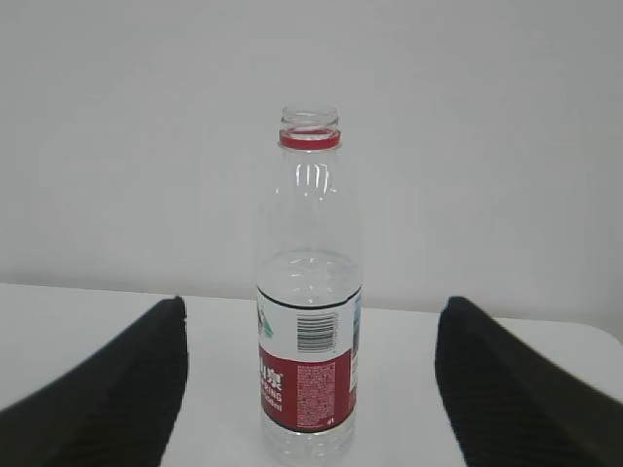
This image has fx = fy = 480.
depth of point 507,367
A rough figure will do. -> around 8cm
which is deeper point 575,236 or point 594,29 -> point 575,236
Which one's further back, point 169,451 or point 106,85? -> point 106,85
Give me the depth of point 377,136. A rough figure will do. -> around 42cm
